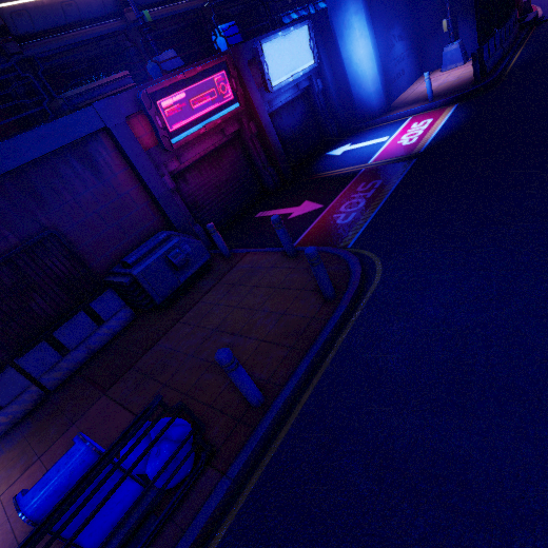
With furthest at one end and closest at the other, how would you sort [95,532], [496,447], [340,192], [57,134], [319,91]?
[319,91]
[340,192]
[57,134]
[95,532]
[496,447]

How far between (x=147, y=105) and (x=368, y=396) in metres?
9.12

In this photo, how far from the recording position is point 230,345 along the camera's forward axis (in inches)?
247

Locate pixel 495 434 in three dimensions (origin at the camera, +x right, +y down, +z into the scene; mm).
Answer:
(2304, 1670, 3301)

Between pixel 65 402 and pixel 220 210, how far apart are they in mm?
7780

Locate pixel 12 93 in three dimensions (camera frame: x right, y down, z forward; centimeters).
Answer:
(-905, -623, 1253)

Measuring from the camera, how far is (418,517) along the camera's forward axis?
302 centimetres

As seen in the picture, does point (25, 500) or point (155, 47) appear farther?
point (155, 47)

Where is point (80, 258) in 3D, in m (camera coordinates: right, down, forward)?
(-4.60, -0.34, 8.34)

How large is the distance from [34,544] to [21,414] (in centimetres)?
555

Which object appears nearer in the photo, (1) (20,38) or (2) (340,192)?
(2) (340,192)

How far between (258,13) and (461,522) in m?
25.5

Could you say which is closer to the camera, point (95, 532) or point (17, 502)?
point (17, 502)

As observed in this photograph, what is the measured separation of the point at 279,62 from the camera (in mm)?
13125

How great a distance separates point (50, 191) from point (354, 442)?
860cm

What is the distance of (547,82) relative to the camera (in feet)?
35.1

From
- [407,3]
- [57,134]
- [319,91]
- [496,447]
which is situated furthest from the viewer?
[407,3]

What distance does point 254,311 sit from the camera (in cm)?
685

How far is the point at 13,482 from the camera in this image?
5778 mm

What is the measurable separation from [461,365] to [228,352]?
9.72 feet

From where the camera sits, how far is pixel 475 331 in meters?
4.41

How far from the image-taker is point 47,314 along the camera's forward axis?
790 centimetres

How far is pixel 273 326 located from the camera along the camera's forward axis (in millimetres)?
6166
